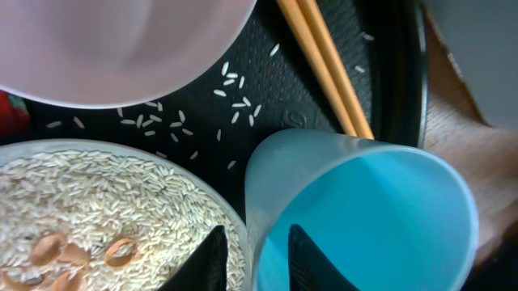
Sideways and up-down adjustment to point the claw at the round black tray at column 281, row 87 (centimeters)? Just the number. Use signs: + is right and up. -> +1.3, +3.6
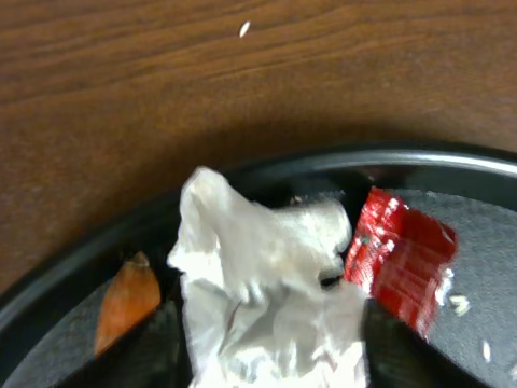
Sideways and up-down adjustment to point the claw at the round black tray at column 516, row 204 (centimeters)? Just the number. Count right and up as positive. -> +9.4, +1.1
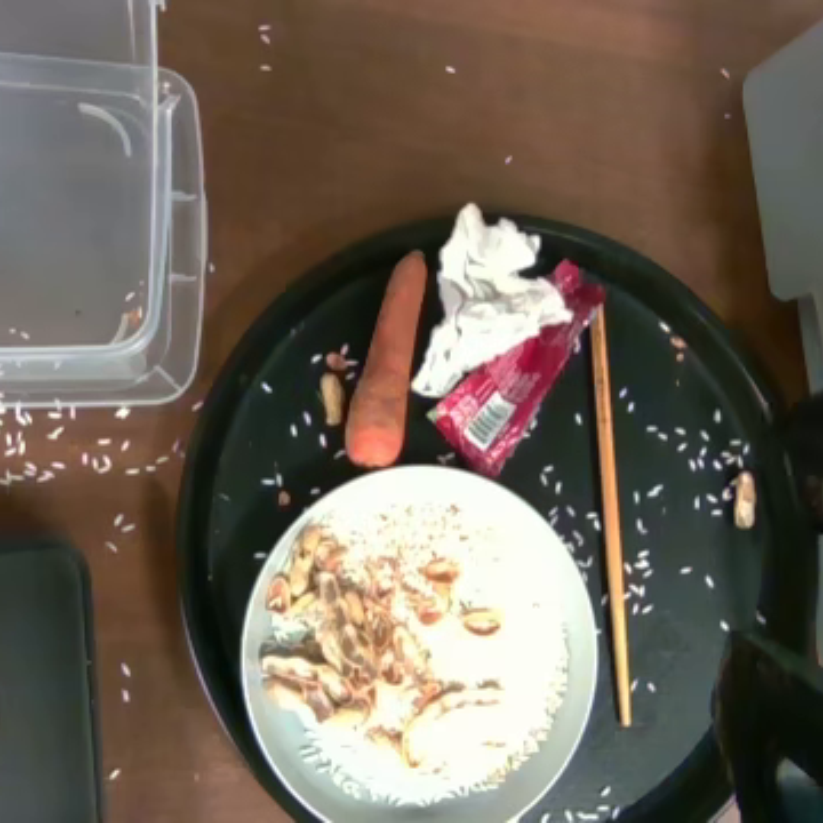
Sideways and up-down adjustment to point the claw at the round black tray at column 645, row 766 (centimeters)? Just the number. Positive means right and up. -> +15.9, -28.5
